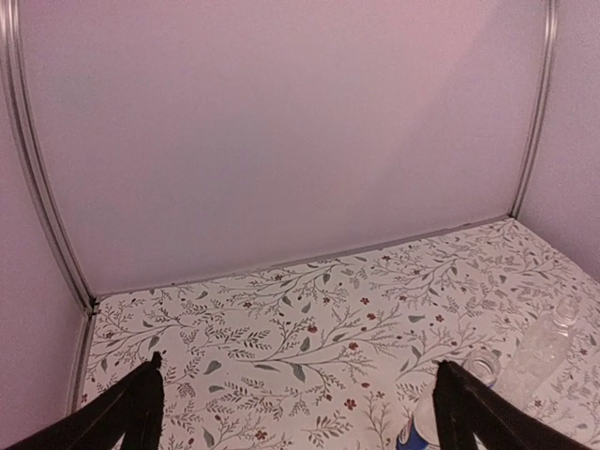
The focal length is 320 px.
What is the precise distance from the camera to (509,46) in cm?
58.5

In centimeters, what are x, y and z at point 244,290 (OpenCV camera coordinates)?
(-10.1, 13.1, 59.3)

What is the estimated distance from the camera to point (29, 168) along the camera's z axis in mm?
403

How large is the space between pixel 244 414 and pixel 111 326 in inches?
11.87

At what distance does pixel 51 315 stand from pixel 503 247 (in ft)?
3.268

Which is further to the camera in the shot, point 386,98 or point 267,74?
point 386,98

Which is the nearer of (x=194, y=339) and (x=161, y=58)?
(x=161, y=58)

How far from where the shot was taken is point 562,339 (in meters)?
0.253

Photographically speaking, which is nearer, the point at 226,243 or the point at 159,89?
the point at 159,89

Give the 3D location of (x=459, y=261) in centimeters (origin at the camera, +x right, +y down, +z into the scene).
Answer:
(37.0, 9.1, 65.9)

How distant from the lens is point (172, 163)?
1.675 ft

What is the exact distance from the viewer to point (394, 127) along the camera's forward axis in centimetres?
60.5

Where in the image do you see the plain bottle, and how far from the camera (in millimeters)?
(547, 342), 267 millimeters

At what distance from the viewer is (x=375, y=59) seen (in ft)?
1.723

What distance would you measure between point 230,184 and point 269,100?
6.41 inches

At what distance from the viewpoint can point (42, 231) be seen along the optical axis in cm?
44.7

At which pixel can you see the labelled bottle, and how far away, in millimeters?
(419, 433), 236 millimeters

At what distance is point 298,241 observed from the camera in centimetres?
66.7

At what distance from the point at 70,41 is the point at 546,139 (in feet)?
3.721
